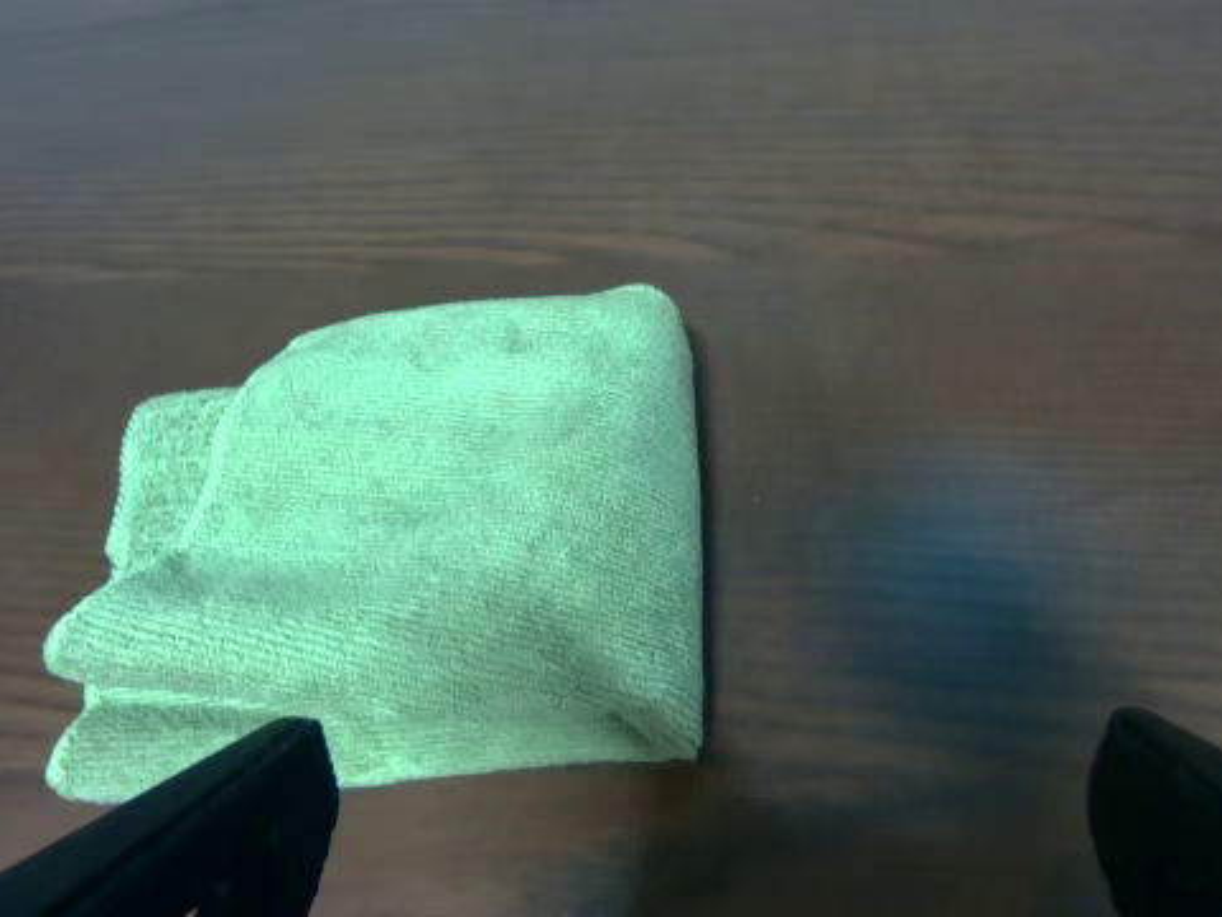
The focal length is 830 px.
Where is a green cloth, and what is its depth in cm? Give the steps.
Location: (403, 538)
Edges: (112, 570), (698, 518)
Size in the image = sqrt((698 - 112)^2 + (570 - 518)^2) = 588 px
True size: about 14.7 cm
Distance from the camera = focal length * true size / size in the image = 830 * 14.7 / 588 = 20.8 cm
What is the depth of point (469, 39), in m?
0.41
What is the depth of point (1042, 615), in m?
0.21
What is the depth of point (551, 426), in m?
0.21
